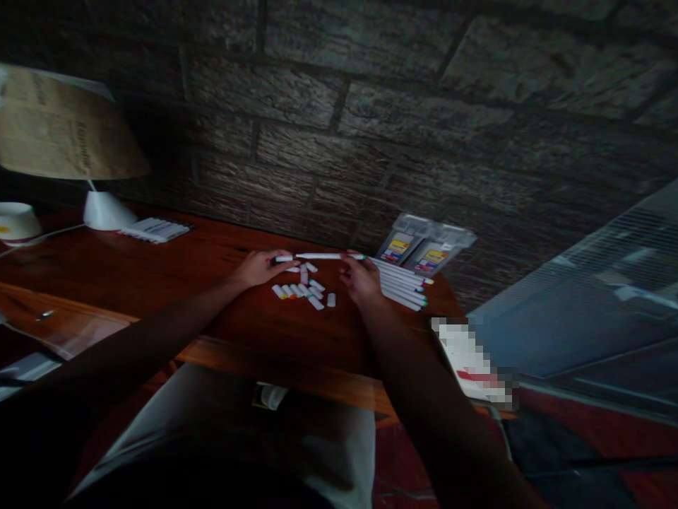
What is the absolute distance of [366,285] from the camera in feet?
1.268

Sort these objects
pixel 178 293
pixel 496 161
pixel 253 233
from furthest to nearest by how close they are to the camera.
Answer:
pixel 253 233
pixel 496 161
pixel 178 293

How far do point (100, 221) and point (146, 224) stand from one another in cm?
8.2

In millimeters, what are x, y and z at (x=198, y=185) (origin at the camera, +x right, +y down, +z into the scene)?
(-371, -244, 548)

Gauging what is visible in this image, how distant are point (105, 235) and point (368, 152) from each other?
0.595 m

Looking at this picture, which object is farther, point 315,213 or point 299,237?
point 299,237

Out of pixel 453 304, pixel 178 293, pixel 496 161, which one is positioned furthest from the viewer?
pixel 453 304

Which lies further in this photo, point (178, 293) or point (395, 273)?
point (395, 273)

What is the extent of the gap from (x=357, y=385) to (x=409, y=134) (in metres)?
0.611

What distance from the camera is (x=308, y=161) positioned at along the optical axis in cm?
49.3

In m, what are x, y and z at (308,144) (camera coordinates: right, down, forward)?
(-0.067, -0.306, 0.472)

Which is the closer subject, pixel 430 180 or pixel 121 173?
pixel 121 173

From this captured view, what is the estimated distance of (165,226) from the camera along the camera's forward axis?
18.89 inches

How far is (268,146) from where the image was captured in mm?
474

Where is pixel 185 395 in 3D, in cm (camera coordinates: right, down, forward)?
(-26.3, 32.1, 34.7)

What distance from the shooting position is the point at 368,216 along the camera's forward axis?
1.879 ft

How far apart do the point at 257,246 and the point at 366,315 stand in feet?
1.096

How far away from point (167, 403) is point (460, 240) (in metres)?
0.678

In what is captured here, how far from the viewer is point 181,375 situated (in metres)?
0.370

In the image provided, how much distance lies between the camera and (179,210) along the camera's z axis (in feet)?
1.970

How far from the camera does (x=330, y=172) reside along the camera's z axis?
1.668 ft

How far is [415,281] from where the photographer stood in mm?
544

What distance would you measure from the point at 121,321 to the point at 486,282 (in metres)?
0.800
